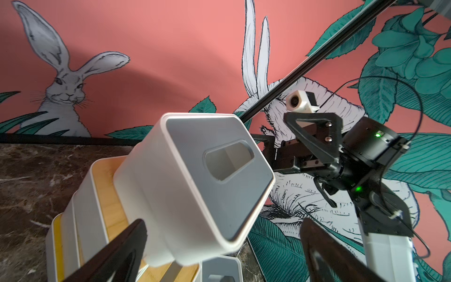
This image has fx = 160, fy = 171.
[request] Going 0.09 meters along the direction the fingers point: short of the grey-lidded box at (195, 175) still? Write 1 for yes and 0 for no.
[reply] 0
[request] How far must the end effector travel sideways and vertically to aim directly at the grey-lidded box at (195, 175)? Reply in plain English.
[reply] 0.022 meters to the left and 0.001 meters up to line up with the grey-lidded box at (195, 175).
